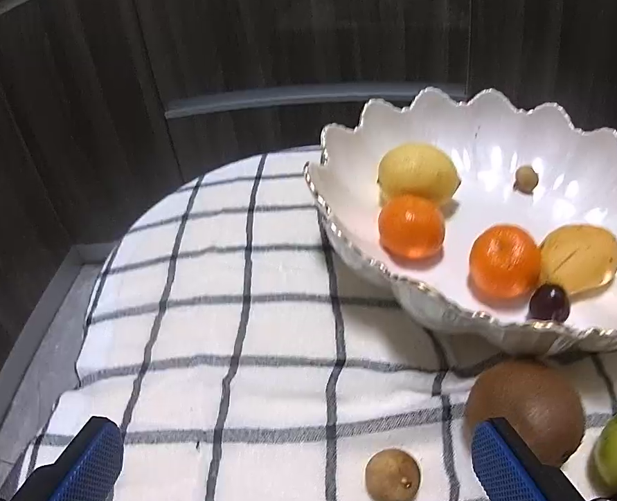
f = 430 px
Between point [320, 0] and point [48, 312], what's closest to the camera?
point [320, 0]
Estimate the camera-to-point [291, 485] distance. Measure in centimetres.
18.6 centimeters
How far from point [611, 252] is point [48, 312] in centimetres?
112.3 centimeters
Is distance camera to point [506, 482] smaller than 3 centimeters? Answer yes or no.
no
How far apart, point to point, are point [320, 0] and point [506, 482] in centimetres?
74.6 centimeters
